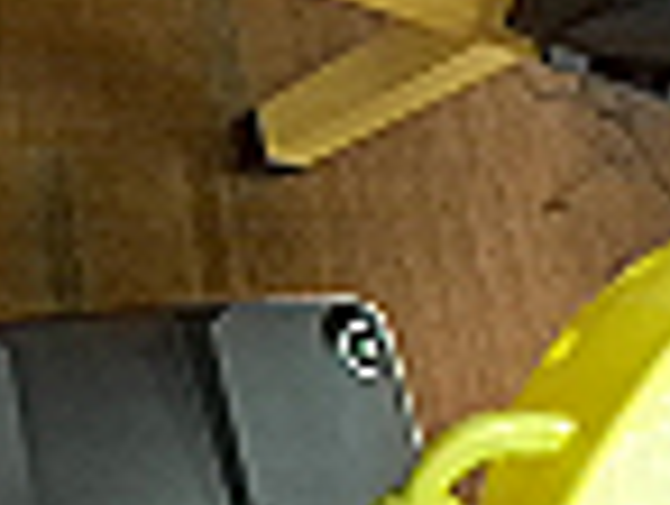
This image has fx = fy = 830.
pixel (197,454) camera depth	0.7 m
farther object (pixel (399,160) | pixel (224,50))	pixel (399,160)
distance from camera to pixel (261,289)	1.2 m
measured depth of pixel (546,307)	1.6 m
depth order pixel (500,114) vs pixel (316,123) - farther	pixel (500,114)
3D dist pixel (500,114) to pixel (546,307)	0.4 m
